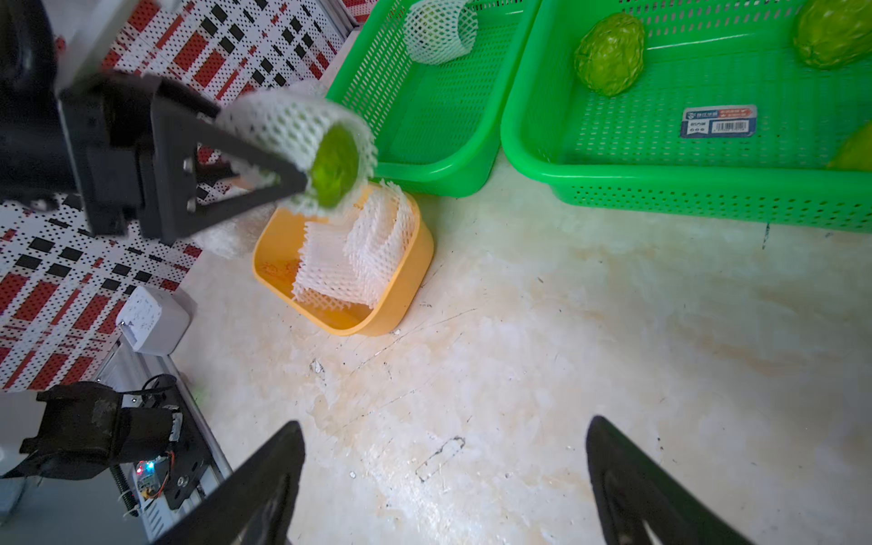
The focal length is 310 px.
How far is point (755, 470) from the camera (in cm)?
20.6
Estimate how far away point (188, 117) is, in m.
0.16
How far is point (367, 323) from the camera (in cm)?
29.8
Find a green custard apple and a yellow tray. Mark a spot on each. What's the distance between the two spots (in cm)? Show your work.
Green custard apple: pixel (610, 50), depth ≈ 30.8 cm
Yellow tray: pixel (277, 250), depth ≈ 44.4 cm
Offset in the image plane ≈ 44.6 cm
Depth offset = 44.4 − 30.8 = 13.6 cm
Distance = √(offset in the image plane² + depth offset²) = √(44.6² + 13.6²) = 46.6 cm
